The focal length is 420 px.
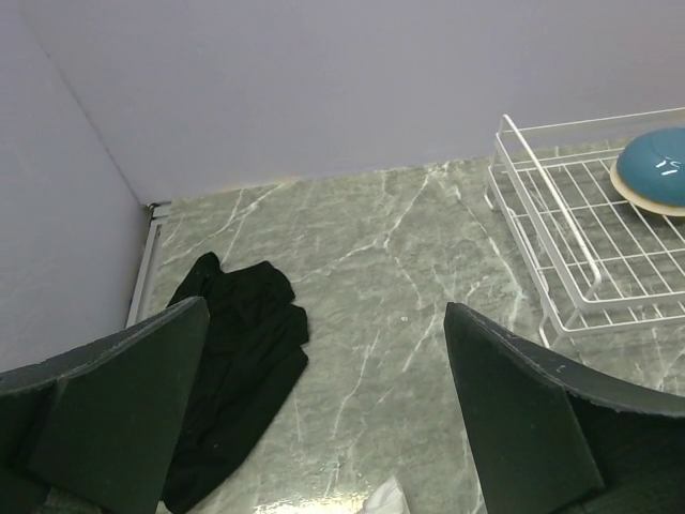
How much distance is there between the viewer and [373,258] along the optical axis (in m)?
0.56

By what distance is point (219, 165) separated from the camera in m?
0.64

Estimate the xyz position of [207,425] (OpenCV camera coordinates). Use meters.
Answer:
(-0.137, 0.169, 0.425)

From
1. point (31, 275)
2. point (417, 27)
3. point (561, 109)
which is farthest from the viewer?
point (561, 109)

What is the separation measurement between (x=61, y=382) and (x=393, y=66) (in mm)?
566

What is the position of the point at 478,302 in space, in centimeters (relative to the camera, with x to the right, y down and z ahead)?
(16.8, 5.2, 50.9)

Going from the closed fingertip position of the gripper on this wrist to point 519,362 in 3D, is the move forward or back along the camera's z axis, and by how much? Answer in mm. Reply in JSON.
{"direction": "back", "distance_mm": 60}

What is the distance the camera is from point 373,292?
53.1cm

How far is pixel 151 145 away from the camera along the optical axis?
605mm

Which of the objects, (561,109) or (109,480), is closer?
(109,480)

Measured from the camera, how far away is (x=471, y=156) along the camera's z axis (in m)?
0.67

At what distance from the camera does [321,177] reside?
67.5cm

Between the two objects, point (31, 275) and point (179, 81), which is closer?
point (31, 275)

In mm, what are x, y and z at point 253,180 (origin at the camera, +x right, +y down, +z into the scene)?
(-141, -127, 672)

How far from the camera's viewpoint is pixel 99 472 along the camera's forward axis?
84mm

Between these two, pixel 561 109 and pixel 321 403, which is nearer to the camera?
pixel 321 403

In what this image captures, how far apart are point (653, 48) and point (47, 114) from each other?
2.547ft

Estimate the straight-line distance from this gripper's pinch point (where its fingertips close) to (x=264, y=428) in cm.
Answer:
33.4

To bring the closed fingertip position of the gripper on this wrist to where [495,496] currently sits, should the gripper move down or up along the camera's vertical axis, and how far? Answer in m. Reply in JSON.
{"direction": "down", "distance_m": 0.040}

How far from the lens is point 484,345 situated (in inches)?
4.33

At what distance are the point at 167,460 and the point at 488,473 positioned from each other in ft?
0.29

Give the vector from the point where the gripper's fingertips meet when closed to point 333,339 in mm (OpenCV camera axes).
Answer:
(-3, 77, 346)

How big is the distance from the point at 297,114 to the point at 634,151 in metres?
0.44

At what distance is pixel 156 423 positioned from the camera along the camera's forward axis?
11.0 centimetres

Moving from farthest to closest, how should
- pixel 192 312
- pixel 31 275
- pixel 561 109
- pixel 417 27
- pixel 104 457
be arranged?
pixel 561 109 > pixel 417 27 > pixel 31 275 > pixel 192 312 > pixel 104 457

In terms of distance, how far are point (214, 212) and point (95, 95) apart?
21.5cm

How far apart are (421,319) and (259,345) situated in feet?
0.63
